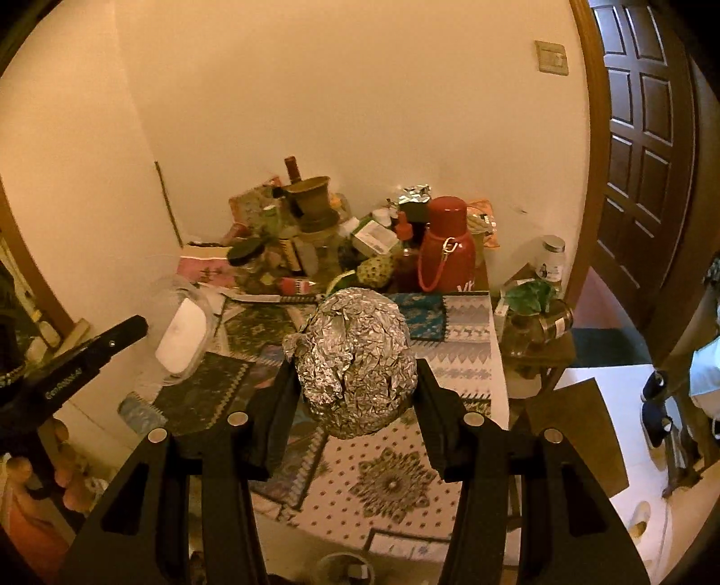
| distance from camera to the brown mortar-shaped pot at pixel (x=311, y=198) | 0.499 m |
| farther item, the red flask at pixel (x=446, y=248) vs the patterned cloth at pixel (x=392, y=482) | the red flask |
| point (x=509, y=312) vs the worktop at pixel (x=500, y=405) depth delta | 0.332 m |
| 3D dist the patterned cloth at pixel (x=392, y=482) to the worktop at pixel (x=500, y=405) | 0.180 m |
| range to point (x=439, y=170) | 0.642 m |
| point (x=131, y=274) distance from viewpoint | 0.829 m |
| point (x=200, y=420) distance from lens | 0.410 m |
